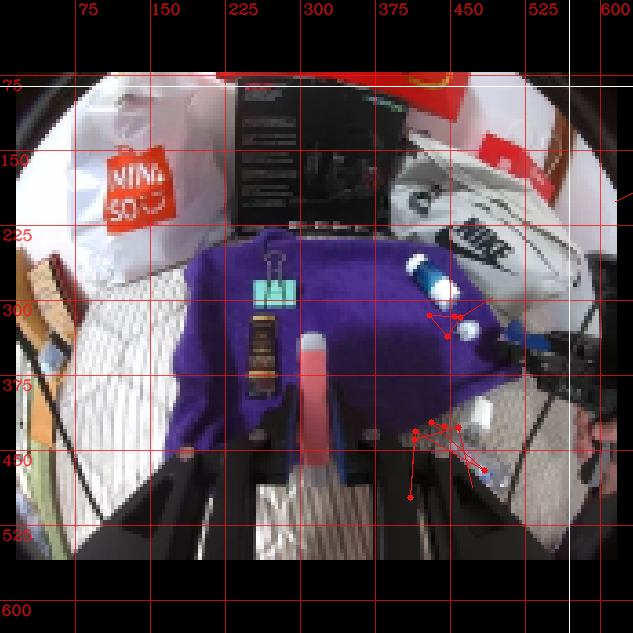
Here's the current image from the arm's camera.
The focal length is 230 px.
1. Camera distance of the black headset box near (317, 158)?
8.8 inches
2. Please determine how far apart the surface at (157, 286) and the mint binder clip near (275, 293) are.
6.3 inches
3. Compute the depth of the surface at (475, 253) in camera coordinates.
10.2 inches
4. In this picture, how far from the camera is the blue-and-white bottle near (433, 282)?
9.6 inches
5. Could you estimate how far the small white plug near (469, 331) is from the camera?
8.5 inches
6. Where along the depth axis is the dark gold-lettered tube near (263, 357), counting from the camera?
7.2 inches
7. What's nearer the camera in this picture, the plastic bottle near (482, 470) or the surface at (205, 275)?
the plastic bottle near (482, 470)
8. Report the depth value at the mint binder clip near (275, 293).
8.7 inches
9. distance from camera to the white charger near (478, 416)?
6.2 inches
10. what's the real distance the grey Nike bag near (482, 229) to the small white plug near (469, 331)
6.3 inches
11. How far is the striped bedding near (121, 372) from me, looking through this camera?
6.6 inches
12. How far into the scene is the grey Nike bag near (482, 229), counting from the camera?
9.4 inches
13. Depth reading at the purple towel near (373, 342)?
8.5 inches
